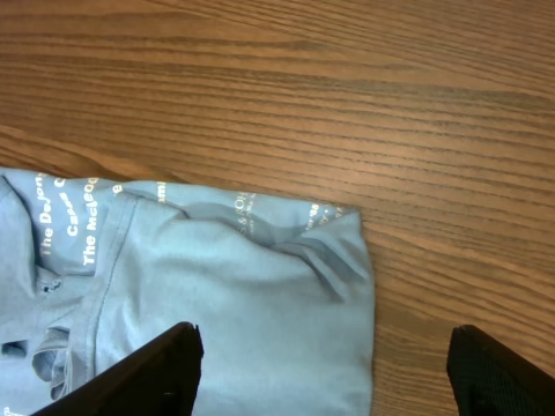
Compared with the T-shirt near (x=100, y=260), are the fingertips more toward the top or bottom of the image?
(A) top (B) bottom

B

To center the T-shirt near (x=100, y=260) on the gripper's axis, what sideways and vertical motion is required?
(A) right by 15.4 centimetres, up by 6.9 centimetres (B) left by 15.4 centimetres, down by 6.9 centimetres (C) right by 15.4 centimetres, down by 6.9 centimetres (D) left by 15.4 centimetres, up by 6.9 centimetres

B

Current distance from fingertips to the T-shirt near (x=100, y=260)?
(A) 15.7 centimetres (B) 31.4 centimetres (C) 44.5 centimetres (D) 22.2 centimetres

D

